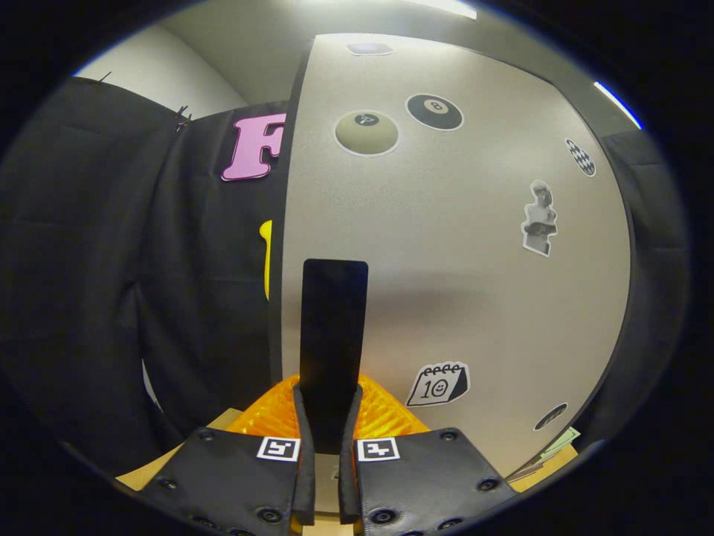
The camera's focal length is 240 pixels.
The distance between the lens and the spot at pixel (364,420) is 9 cm.
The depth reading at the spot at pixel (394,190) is 13 cm.
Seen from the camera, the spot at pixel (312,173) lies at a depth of 13 cm.
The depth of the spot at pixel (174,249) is 31 cm.
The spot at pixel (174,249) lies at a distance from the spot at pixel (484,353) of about 44 cm.
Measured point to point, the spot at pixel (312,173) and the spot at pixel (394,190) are 5 cm apart.
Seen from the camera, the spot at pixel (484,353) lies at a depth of 13 cm.
